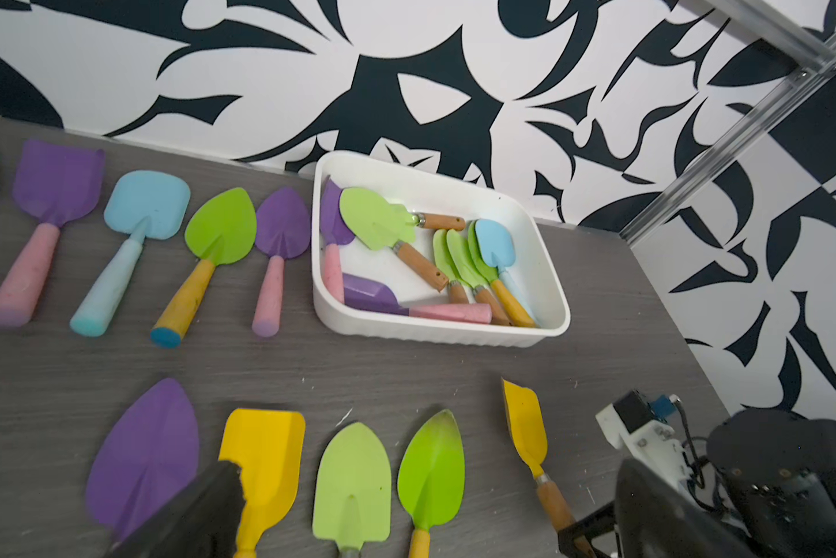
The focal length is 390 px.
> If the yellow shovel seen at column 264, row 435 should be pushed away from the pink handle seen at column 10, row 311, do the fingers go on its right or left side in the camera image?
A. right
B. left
B
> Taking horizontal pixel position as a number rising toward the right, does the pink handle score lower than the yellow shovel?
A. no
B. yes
B
